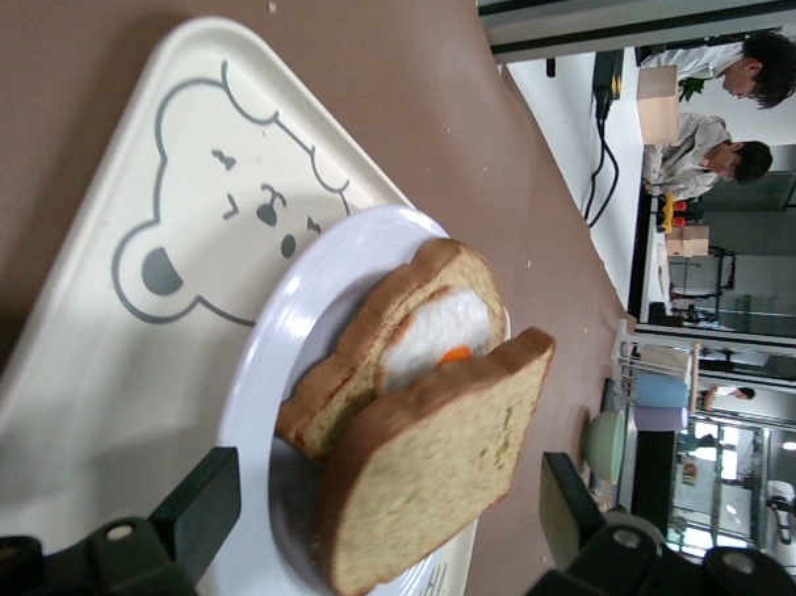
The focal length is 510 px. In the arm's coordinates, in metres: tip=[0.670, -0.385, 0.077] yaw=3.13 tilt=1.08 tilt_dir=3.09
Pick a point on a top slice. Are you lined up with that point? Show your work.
Top slice: at (434, 478)
Where the gripper would land if it went straight down: (274, 448)
Offset right in the image ≈ 0.070 m
Offset up in the image ≈ -0.038 m
Image right, in the arm's axes = (cos(yaw), sin(yaw)) = (cos(3.13), sin(3.13)) = (-1.000, 0.012)
Image up, in the arm's axes = (-sin(yaw), cos(yaw)) = (-0.012, -1.000)
Move = offset right · image right + offset up · image up = 0.070 · (-1.000, 0.012) + (-0.038) · (-0.012, -1.000) = (-0.070, 0.039) m
Target = tip + move = (0.670, -0.385) + (-0.070, 0.039) = (0.600, -0.346) m
Length of the move = √((-0.070)² + 0.039²) = 0.080 m
Lined up (within 0.02 m)? 0.080 ≥ 0.02, so no
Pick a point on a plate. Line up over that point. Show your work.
Plate: at (283, 347)
Where the gripper would land if it went straight down: (274, 448)
Offset right in the image ≈ 0.005 m
Offset up in the image ≈ 0.038 m
Image right, in the arm's axes = (cos(yaw), sin(yaw)) = (cos(3.13), sin(3.13)) = (-1.000, 0.012)
Image up, in the arm's axes = (-sin(yaw), cos(yaw)) = (-0.012, -1.000)
Move = offset right · image right + offset up · image up = 0.005 · (-1.000, 0.012) + 0.038 · (-0.012, -1.000) = (-0.005, -0.038) m
Target = tip + move = (0.670, -0.385) + (-0.005, -0.038) = (0.665, -0.423) m
Length of the move = √((-0.005)² + (-0.038)²) = 0.038 m
Lined up already (within 0.02 m)? 0.038 ≥ 0.02, so no
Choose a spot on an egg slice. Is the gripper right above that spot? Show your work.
Egg slice: at (440, 334)
Where the gripper would land if it went straight down: (274, 448)
Offset right in the image ≈ 0.097 m
Offset up in the image ≈ 0.025 m
Image right, in the arm's axes = (cos(yaw), sin(yaw)) = (cos(3.13), sin(3.13)) = (-1.000, 0.012)
Image up, in the arm's axes = (-sin(yaw), cos(yaw)) = (-0.012, -1.000)
Move = offset right · image right + offset up · image up = 0.097 · (-1.000, 0.012) + 0.025 · (-0.012, -1.000) = (-0.097, -0.024) m
Target = tip + move = (0.670, -0.385) + (-0.097, -0.024) = (0.573, -0.409) m
Length of the move = √((-0.097)² + (-0.024)²) = 0.100 m
Lined up (within 0.02 m)? 0.100 ≥ 0.02, so no
